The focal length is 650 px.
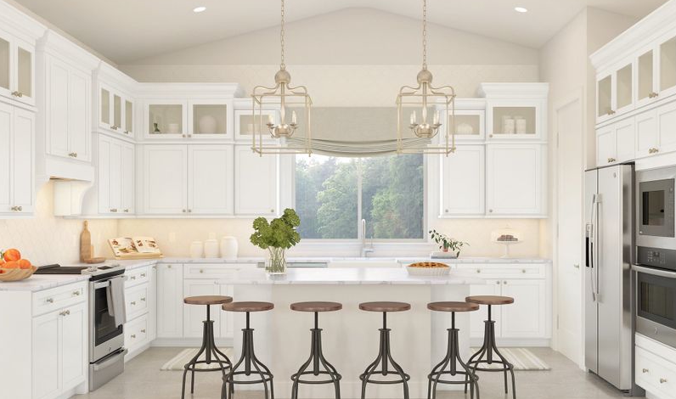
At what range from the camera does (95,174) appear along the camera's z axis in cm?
625

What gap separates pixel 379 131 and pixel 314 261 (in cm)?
176

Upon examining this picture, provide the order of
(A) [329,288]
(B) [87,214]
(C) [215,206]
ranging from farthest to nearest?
1. (C) [215,206]
2. (B) [87,214]
3. (A) [329,288]

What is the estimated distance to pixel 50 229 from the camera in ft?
19.5

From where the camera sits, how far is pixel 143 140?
7.40 meters

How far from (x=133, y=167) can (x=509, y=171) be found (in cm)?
421

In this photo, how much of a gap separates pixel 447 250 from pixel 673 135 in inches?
129

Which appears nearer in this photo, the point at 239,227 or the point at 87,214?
the point at 87,214

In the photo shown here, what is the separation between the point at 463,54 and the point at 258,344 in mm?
4449

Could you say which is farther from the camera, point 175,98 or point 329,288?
point 175,98

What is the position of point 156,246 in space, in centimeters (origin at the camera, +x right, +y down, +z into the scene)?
(-208, 54, 753)

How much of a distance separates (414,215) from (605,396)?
341 cm

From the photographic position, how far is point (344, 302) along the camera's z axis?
5.16 meters

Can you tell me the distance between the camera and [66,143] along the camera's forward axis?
5502 millimetres

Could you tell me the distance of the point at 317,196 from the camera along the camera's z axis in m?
8.00

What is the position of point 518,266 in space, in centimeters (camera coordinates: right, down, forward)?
(196, 72, 700)

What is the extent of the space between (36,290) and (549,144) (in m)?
5.33

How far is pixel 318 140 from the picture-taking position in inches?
305

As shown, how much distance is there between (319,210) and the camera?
7.99m

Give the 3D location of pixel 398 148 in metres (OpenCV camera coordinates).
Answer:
(0.44, -0.37, 4.74)

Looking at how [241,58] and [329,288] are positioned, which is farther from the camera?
[241,58]

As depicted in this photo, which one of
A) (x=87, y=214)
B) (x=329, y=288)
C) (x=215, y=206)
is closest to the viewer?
(x=329, y=288)

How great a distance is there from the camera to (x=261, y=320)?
5185mm
